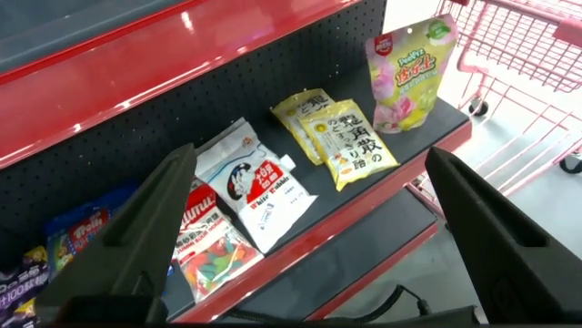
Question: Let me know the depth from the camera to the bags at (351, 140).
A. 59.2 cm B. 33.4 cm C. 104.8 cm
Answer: A. 59.2 cm

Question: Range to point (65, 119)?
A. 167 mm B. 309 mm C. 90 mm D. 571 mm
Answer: A. 167 mm

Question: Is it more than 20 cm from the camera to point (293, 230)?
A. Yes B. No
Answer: A. Yes

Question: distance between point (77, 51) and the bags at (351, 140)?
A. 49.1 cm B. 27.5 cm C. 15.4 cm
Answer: A. 49.1 cm

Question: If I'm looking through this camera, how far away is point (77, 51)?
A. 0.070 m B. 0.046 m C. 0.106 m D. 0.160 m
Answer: D. 0.160 m

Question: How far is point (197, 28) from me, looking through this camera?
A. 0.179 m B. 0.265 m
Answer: A. 0.179 m

